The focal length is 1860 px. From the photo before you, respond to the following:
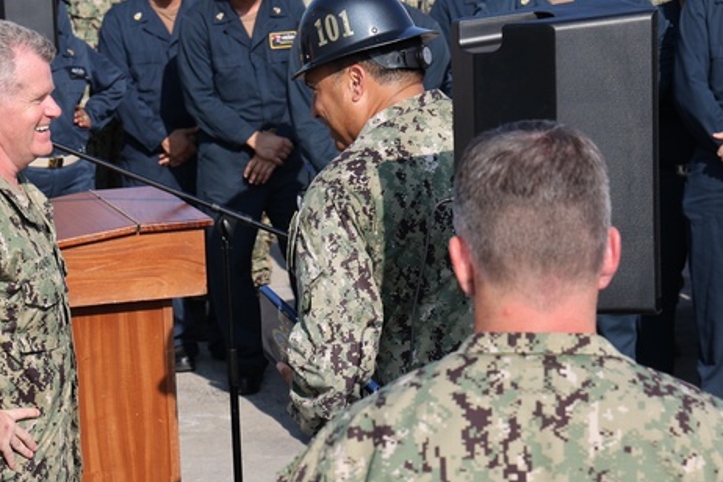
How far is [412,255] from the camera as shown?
4.30 metres

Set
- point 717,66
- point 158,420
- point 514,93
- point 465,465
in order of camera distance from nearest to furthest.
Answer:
1. point 465,465
2. point 514,93
3. point 158,420
4. point 717,66

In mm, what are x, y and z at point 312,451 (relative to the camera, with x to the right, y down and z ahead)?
(-70, 299, 2646)

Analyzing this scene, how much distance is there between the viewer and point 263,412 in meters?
8.34

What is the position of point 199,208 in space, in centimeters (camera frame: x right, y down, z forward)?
(-49, -10, 567)

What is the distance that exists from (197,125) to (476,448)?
6.37m

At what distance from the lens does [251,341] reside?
8719 mm

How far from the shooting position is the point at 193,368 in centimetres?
893

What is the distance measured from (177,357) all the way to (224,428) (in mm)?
923

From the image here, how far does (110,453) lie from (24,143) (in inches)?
48.4

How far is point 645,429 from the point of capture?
257 cm

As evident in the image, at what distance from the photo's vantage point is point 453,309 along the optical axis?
4311 millimetres

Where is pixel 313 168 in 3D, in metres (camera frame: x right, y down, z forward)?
(-0.22, -0.33, 8.48)

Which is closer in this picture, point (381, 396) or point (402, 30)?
point (381, 396)

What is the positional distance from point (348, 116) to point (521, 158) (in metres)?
1.71

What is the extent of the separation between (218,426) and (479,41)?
4317mm

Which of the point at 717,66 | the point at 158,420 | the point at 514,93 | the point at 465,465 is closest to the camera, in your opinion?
the point at 465,465

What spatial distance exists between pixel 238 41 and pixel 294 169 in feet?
2.12

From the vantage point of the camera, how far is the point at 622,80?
4.08 m

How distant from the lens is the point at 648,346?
317 inches

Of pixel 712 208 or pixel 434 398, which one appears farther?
pixel 712 208

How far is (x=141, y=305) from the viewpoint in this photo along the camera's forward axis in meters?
5.34

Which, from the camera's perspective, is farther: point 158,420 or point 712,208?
point 712,208
